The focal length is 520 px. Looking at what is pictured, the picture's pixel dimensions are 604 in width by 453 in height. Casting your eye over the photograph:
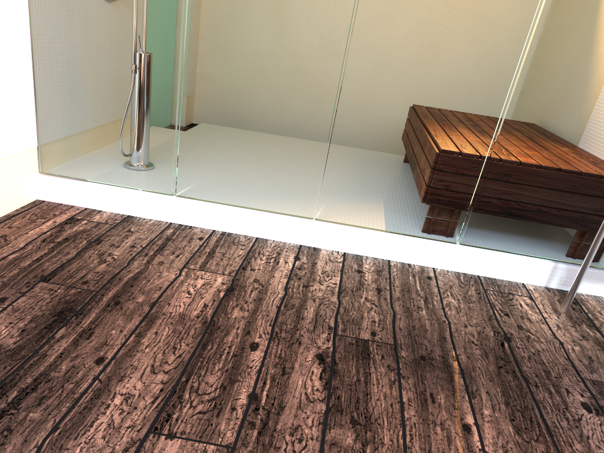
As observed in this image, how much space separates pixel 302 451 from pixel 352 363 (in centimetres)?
42

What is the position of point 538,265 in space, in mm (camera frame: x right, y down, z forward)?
(1089, 84, 2409)

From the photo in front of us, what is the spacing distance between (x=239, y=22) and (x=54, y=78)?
88cm

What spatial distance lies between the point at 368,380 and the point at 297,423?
31 centimetres

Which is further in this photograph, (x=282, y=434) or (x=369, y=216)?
(x=369, y=216)

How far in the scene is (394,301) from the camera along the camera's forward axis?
210 cm

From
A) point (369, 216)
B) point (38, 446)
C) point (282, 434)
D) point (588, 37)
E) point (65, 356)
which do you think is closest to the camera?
point (38, 446)

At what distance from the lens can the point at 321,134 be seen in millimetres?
2294

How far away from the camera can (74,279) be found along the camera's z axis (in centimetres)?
190

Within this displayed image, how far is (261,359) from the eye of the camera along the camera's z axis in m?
1.63

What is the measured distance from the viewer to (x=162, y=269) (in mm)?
2069

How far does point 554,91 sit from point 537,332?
971 mm

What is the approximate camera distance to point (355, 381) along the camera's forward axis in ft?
5.22

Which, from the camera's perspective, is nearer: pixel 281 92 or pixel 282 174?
pixel 281 92

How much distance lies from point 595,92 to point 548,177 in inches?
14.6

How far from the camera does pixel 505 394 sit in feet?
5.38

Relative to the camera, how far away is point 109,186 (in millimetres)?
2514

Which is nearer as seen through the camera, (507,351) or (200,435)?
(200,435)

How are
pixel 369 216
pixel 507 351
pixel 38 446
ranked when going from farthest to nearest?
1. pixel 369 216
2. pixel 507 351
3. pixel 38 446

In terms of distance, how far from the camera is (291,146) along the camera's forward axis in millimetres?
2332

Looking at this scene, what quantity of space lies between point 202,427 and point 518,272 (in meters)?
1.71

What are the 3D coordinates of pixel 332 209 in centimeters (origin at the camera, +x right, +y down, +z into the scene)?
(14, -18, 243)

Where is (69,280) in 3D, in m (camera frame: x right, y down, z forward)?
(-0.84, 0.12, 1.89)
